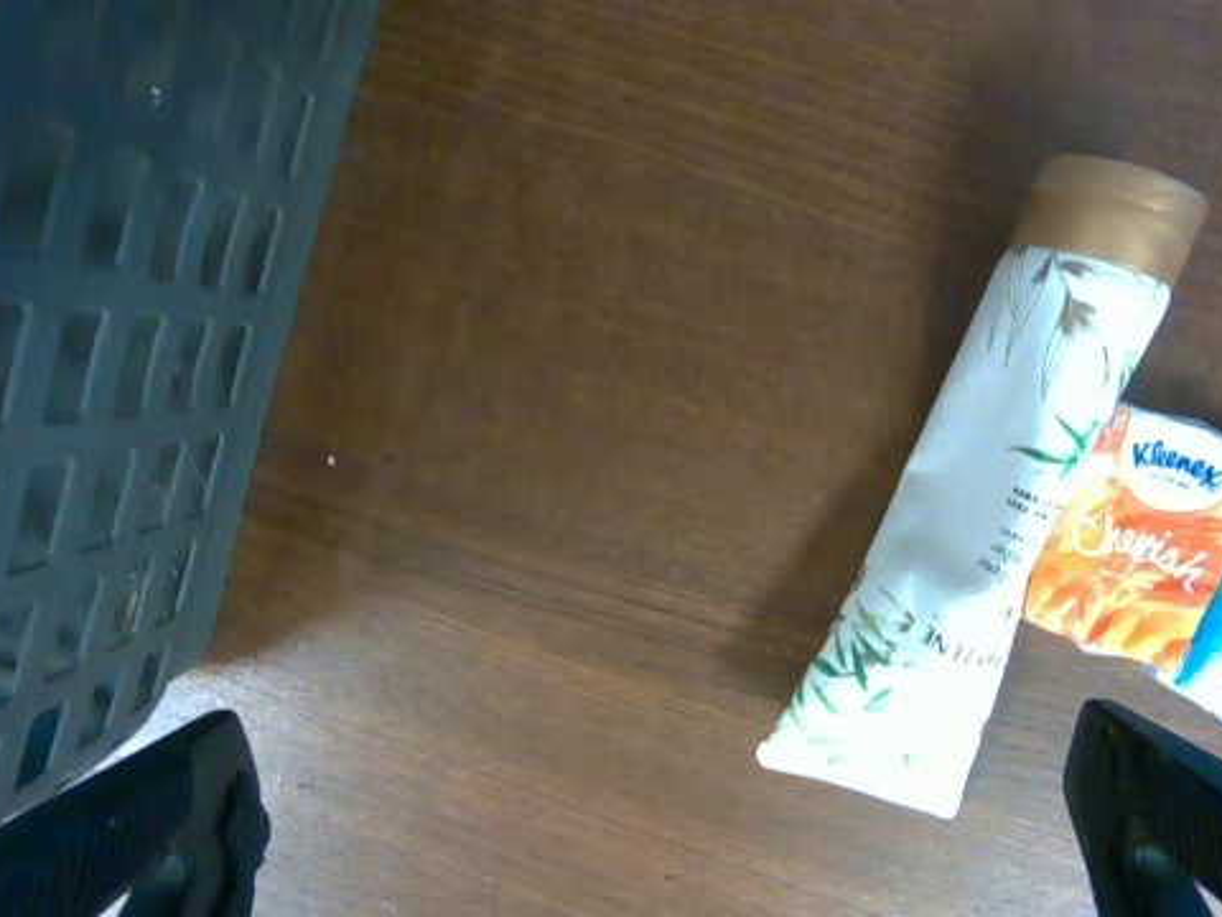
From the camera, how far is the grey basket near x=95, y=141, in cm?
17.3

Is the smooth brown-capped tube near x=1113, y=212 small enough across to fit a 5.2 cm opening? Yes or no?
yes

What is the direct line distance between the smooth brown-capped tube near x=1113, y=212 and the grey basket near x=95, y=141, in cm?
25.3

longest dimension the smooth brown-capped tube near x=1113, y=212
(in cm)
4.7

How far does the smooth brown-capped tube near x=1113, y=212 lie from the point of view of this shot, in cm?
23.1

